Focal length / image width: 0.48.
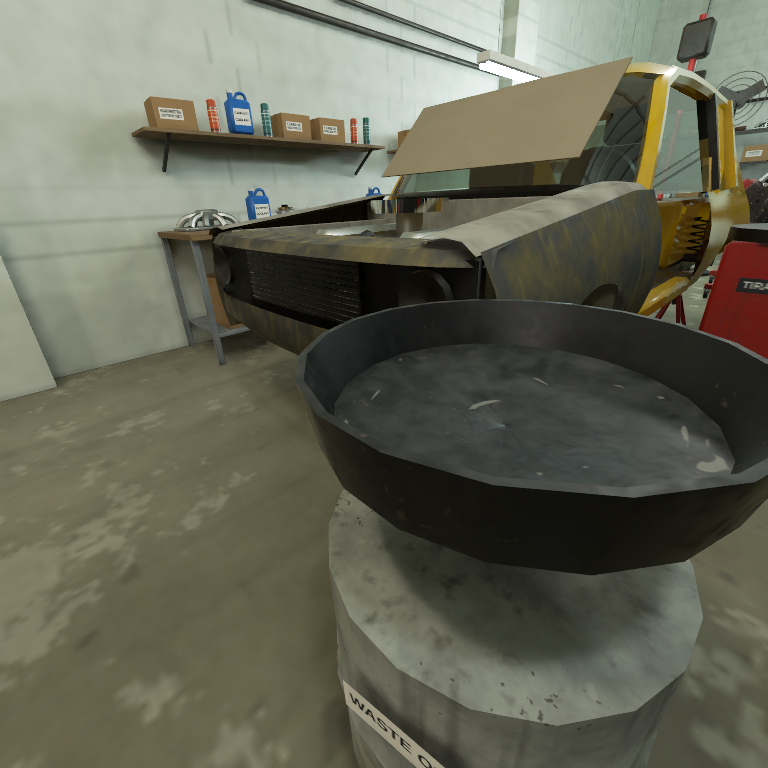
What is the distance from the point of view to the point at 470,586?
54.8 cm

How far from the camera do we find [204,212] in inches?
111.50

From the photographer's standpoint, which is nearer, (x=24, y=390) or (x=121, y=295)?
(x=24, y=390)

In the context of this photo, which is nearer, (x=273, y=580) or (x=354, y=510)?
(x=354, y=510)

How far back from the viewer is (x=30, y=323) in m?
2.412

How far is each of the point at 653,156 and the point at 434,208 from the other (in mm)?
900

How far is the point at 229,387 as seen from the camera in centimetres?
249.6

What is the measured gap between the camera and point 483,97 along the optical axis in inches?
78.44

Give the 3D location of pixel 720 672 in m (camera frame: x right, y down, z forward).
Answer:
(0.803, 0.688, 0.928)

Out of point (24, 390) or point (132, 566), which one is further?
point (24, 390)

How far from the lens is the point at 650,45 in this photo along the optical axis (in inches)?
304.48

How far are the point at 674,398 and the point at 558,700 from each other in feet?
1.354

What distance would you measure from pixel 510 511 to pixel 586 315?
1.765ft

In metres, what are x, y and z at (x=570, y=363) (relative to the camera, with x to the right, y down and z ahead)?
(0.330, -0.036, 0.687)

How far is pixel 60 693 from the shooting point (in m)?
0.937

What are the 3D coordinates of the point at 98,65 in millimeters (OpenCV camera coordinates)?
(-1787, -1993, 2434)

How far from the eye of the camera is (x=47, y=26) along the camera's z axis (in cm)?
224.4

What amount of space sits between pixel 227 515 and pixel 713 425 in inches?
57.61

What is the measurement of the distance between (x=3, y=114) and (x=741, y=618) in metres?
3.991

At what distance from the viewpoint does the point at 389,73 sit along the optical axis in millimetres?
3869

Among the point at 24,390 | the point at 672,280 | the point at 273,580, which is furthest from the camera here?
the point at 24,390

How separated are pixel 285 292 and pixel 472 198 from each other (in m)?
1.246

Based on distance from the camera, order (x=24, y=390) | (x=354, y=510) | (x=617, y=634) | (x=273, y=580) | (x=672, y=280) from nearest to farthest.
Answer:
(x=617, y=634) → (x=354, y=510) → (x=273, y=580) → (x=672, y=280) → (x=24, y=390)
